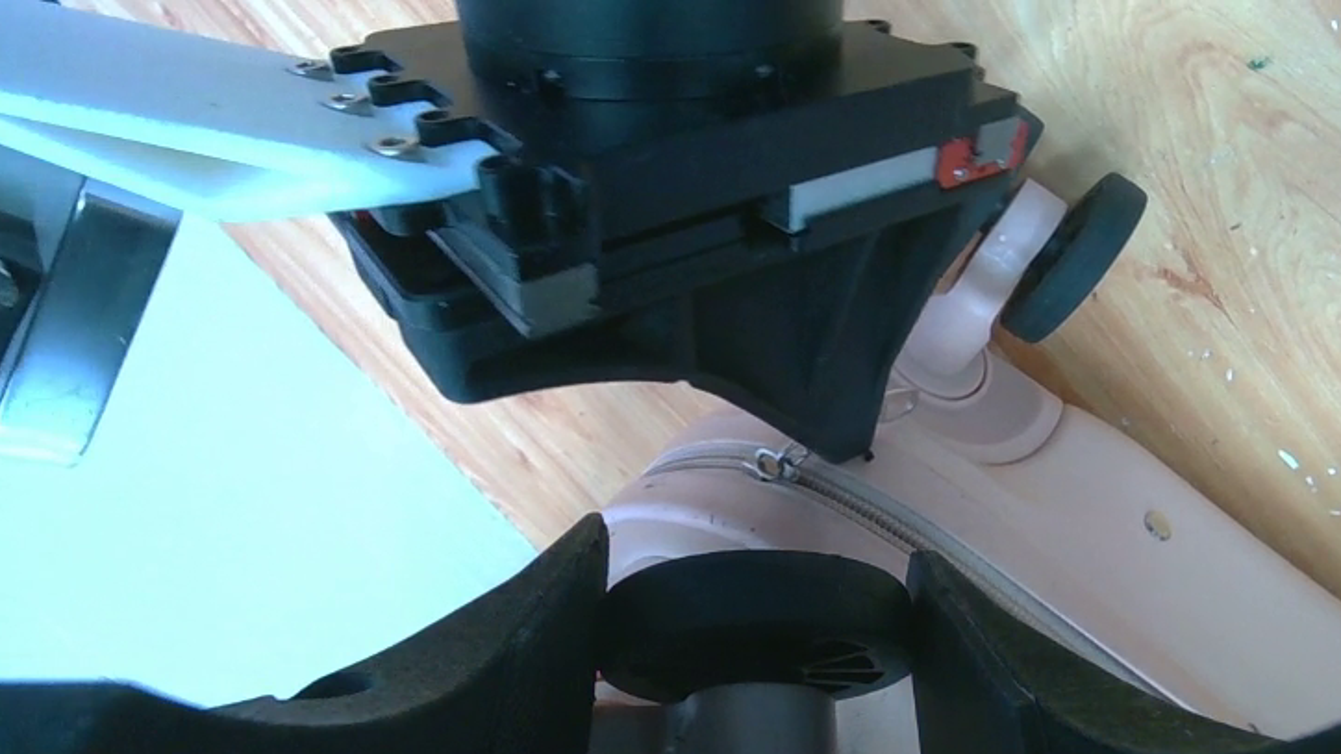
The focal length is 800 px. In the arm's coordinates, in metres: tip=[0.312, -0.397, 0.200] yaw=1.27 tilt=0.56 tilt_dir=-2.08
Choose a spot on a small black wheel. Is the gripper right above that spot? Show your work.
Small black wheel: pixel (758, 645)
Spot straight below the gripper: (775, 552)
Gap right in the picture ≈ 0.014 m (measured in the arm's xy plane; from this camera angle, the point appears left of the landing spot)
Gap up in the picture ≈ 0.015 m (measured in the arm's xy plane; from this camera angle, the point appears below the landing spot)
Picture right, in the arm's axes = (cos(yaw), sin(yaw)) = (cos(1.27), sin(1.27)) = (0.296, 0.955)
Picture up, in the arm's axes = (-sin(yaw), cos(yaw)) = (-0.955, 0.296)
Move = gap right × picture right + gap up × picture up = 0.014 × (0.296, 0.955) + 0.015 × (-0.955, 0.296) = (-0.010, 0.018) m
New position = tip + move = (0.312, -0.397) + (-0.010, 0.018) = (0.302, -0.379) m
Length of the move = √((-0.010)² + 0.018²) = 0.021 m
Lined up (within 0.02 m)? 0.021 ≥ 0.02, so no
